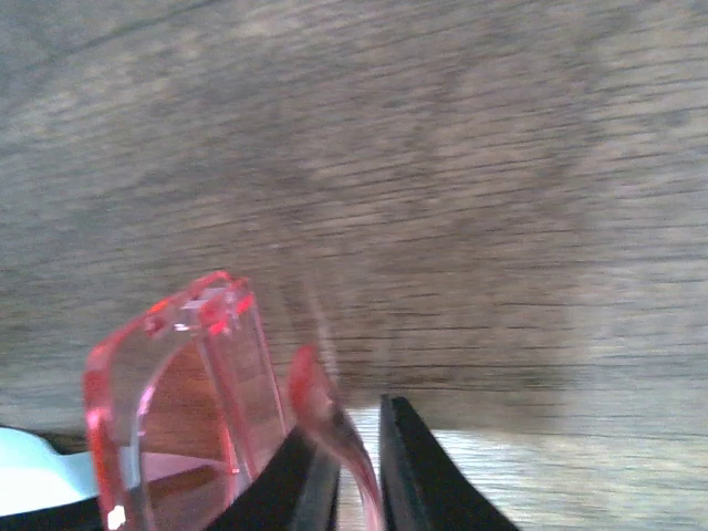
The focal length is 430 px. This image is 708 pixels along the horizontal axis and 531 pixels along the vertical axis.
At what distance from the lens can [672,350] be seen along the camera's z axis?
0.08 metres

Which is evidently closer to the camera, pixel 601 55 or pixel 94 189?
pixel 601 55

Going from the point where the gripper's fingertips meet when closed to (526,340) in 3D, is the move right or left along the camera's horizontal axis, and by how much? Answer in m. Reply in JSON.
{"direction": "right", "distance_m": 0.034}

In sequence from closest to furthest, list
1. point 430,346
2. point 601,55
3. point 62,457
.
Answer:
point 601,55 → point 430,346 → point 62,457

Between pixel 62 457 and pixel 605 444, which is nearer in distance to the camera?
pixel 605 444

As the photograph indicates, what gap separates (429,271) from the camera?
0.09 m

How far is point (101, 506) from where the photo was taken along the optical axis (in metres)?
0.09

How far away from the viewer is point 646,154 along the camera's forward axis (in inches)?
2.86

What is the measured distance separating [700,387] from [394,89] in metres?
0.08

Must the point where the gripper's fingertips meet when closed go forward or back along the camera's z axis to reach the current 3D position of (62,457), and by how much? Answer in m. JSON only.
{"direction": "forward", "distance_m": 0.033}

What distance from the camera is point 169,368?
10.6 centimetres

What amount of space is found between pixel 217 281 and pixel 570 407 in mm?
81

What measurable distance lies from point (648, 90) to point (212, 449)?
120 millimetres

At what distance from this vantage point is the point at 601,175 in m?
0.07

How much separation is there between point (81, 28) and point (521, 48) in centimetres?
9.0

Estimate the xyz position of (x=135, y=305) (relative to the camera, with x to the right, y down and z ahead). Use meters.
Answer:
(-0.055, 0.010, 0.109)

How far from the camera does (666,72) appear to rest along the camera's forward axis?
69 mm

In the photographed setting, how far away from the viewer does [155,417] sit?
11.2 centimetres

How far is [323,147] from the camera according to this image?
8.6cm

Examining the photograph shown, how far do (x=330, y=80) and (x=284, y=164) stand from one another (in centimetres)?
1.9

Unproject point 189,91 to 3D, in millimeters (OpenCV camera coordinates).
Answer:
(-34, -36, 90)

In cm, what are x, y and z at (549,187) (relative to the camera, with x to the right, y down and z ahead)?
(3.6, -1.4, 7.8)

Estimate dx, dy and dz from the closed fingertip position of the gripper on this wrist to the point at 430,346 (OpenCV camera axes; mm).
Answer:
(15, -17, -3)

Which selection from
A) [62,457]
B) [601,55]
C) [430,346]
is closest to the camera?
[601,55]

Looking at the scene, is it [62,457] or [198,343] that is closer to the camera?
[198,343]

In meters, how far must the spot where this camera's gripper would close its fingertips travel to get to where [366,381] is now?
0.009
